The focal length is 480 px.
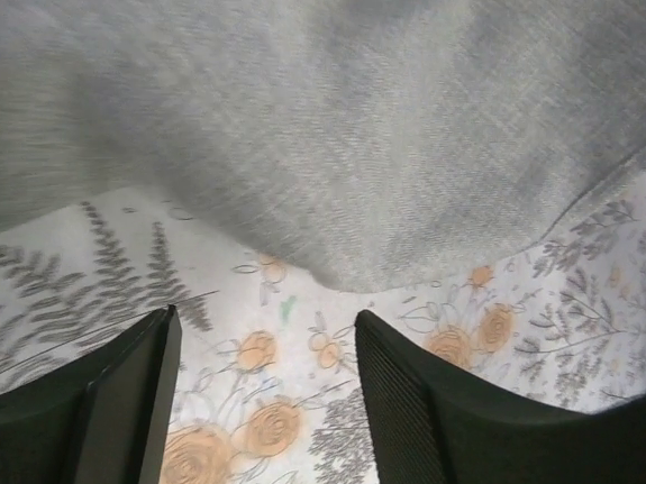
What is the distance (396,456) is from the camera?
0.339 feet

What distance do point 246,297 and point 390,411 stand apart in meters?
0.11

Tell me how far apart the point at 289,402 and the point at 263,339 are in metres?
0.04

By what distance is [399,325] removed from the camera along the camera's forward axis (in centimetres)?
25.0

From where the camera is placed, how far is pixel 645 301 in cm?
37.9

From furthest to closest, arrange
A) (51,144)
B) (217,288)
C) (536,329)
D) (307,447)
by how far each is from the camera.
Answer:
(536,329) > (307,447) > (217,288) > (51,144)

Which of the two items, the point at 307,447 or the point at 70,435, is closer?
the point at 70,435

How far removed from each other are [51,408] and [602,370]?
38.4 centimetres

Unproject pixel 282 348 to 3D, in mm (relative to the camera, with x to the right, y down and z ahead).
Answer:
(-19, 48, 214)

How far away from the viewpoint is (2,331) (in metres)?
0.15

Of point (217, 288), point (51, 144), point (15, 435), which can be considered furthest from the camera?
point (217, 288)

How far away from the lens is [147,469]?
109 mm

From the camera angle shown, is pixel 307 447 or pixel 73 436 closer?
pixel 73 436

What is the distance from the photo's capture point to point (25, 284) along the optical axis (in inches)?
6.07

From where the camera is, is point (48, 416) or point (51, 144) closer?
point (48, 416)

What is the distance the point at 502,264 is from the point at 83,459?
0.26 metres

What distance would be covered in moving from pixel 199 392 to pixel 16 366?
0.07 m

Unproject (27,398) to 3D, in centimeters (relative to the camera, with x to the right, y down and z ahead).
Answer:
(-4.8, 2.6, 7.3)

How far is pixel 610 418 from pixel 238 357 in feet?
0.57

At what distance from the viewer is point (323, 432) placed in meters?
0.23

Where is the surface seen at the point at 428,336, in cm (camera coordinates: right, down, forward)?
(5.5, 5.0, 26.2)

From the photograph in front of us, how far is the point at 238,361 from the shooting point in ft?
0.67

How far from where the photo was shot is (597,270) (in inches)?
13.32
